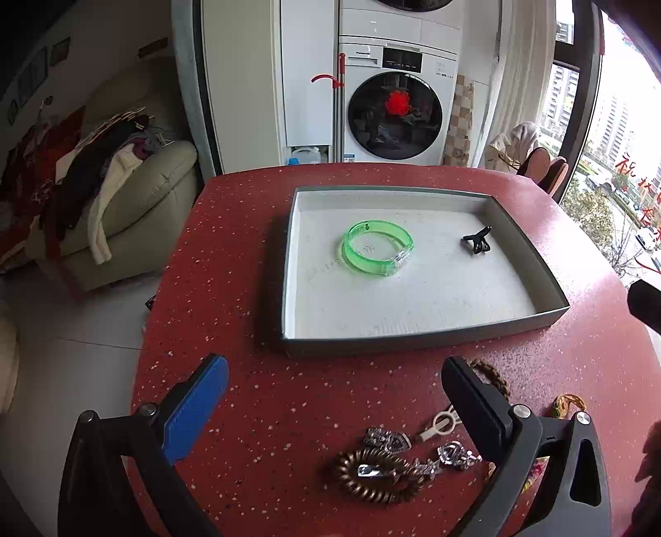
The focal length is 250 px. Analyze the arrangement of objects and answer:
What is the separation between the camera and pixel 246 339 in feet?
0.68

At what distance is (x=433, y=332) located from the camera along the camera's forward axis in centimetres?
17.0

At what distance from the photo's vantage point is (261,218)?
0.32m

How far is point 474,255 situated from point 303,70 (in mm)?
1158

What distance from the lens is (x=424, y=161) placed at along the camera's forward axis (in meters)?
1.24

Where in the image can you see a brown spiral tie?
[374,475]

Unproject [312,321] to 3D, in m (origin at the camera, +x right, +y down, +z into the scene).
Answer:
(-0.017, 0.033, 0.215)

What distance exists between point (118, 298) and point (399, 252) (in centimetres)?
123.6

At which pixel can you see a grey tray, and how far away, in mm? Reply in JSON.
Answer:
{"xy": [417, 343], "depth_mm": 183}

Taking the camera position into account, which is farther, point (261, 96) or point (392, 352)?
point (261, 96)

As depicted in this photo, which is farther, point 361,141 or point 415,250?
point 361,141

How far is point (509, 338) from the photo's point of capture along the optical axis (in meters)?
0.20

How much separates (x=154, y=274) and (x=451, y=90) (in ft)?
5.54

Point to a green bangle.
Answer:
(378,247)

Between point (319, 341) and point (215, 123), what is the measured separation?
1.00m

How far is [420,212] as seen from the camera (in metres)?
0.32

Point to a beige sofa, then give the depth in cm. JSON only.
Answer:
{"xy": [140, 215], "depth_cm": 65.3}

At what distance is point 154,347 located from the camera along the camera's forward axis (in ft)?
0.65

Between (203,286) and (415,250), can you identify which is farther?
(415,250)

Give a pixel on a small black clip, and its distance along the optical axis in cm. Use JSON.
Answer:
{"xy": [477, 241], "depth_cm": 26.9}

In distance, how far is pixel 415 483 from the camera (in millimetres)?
117

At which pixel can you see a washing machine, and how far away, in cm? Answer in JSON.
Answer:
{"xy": [396, 111], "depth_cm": 101.6}

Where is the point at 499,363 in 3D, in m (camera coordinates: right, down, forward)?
(0.150, 0.074, 0.187)
